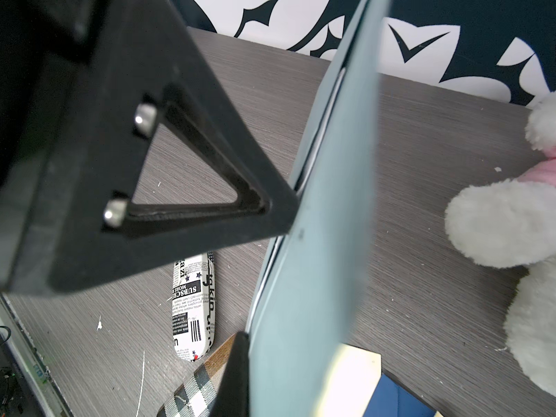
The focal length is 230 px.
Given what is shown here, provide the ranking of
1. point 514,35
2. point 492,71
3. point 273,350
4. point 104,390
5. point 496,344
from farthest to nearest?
point 492,71, point 514,35, point 104,390, point 496,344, point 273,350

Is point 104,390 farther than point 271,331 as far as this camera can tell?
Yes

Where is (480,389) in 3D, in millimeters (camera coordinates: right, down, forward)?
(206, 174, 263)

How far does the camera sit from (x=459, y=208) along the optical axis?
0.22 metres

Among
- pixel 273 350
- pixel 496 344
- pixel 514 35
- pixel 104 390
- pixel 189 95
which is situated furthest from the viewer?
pixel 514 35

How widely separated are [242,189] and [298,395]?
60 mm

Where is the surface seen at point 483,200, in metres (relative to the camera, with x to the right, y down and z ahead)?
(0.167, -0.006, 0.211)

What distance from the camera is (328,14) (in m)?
0.43

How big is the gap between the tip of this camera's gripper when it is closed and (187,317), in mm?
246

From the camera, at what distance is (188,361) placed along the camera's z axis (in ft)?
0.96

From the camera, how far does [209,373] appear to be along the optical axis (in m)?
0.27

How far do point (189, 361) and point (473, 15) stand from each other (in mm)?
569

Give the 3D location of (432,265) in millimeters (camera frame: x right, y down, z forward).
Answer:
(189, 66, 312)

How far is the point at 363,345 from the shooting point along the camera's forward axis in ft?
0.95

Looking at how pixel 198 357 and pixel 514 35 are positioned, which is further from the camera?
pixel 514 35

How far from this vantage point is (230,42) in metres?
0.55

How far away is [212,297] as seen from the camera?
31.6 centimetres

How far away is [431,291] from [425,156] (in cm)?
18.2

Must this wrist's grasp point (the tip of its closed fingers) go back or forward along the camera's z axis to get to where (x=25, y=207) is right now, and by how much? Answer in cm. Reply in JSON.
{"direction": "back", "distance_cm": 5.6}

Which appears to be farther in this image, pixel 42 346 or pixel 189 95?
pixel 42 346

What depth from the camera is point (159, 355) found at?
0.32 m

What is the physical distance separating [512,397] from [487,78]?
15.37 inches

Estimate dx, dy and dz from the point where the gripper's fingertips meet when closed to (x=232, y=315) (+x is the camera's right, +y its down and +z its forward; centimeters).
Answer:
(-5.7, 8.9, 23.0)

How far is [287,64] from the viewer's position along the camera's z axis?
48.9 centimetres

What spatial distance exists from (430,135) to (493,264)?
23.1cm

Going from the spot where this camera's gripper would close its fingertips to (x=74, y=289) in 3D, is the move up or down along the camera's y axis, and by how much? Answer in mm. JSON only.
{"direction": "up", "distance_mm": 35}
